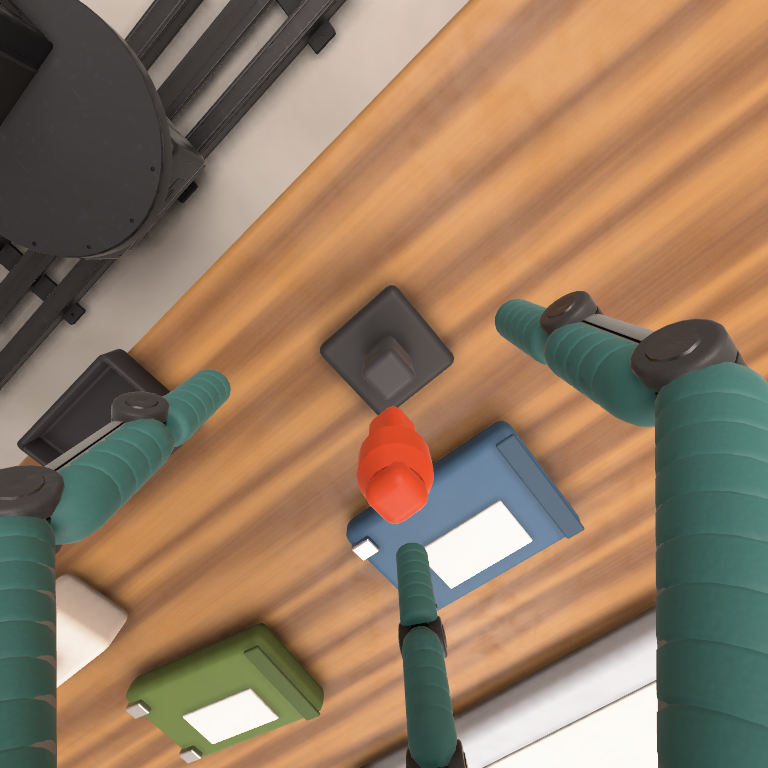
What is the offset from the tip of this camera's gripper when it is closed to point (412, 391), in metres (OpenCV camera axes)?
(0.025, -0.014, 0.138)

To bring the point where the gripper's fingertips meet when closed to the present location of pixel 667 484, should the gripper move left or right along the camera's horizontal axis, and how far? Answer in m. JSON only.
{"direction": "right", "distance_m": 0.042}

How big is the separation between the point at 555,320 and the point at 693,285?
0.915 ft

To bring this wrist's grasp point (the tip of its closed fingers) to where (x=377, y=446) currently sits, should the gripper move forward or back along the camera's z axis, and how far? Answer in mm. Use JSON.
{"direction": "back", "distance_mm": 34}

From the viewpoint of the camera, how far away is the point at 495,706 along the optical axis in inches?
16.84

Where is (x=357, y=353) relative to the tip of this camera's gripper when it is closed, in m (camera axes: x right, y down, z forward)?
(-0.018, -0.044, 0.126)

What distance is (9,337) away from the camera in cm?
104.8

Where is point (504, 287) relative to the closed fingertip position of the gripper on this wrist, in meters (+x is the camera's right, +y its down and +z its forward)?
(0.096, -0.095, 0.129)

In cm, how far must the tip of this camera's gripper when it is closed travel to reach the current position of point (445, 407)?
17.0

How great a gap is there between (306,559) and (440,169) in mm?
366

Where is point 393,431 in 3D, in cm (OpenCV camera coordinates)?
(0.4, 1.8, 13.9)

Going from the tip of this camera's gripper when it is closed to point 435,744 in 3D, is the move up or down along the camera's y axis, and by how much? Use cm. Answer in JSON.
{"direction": "down", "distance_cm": 9.0}

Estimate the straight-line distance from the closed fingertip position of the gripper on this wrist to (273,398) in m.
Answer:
0.18

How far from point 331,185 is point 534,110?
14.7 cm

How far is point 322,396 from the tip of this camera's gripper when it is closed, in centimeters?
16.5

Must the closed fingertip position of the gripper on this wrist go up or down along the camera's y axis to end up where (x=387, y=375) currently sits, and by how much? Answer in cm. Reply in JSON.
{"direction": "up", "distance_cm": 2.6}

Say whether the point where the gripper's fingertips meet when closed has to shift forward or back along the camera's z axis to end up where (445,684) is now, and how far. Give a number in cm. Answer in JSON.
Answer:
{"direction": "back", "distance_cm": 3.4}

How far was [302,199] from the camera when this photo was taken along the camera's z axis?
27.3 cm

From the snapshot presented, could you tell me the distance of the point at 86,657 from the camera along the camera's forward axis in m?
0.36

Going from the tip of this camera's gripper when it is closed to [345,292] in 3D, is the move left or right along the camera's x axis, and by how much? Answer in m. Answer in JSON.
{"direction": "left", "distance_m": 0.028}
